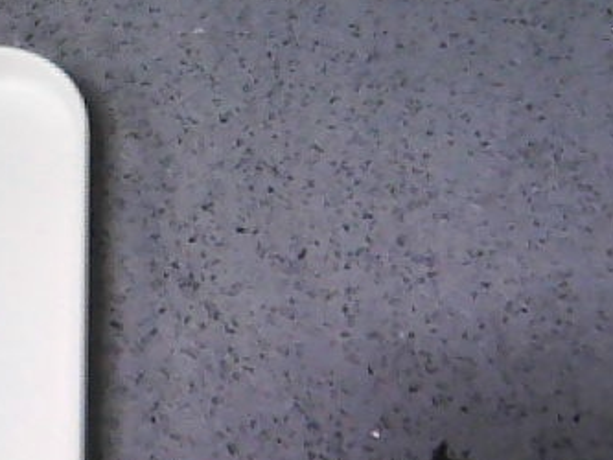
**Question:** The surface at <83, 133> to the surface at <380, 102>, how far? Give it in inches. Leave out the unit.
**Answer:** 4

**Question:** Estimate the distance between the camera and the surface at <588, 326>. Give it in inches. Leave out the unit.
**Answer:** 11

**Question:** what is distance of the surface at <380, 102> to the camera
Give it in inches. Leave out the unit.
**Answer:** 12

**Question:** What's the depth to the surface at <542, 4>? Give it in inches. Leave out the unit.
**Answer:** 13

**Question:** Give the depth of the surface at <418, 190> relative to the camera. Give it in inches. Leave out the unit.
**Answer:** 12

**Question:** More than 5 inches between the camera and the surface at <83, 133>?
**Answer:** yes

